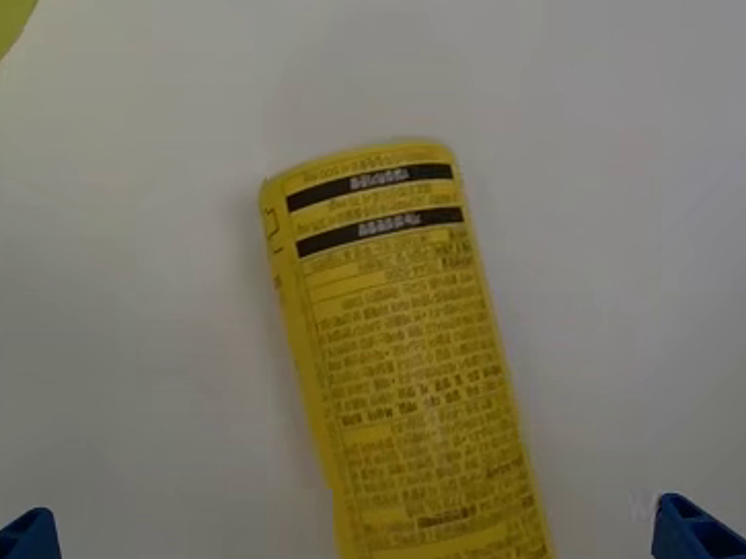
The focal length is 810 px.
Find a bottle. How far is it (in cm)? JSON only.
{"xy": [418, 416], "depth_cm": 21.8}
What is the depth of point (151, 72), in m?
0.296
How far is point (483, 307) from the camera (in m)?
0.234
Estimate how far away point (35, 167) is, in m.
0.298
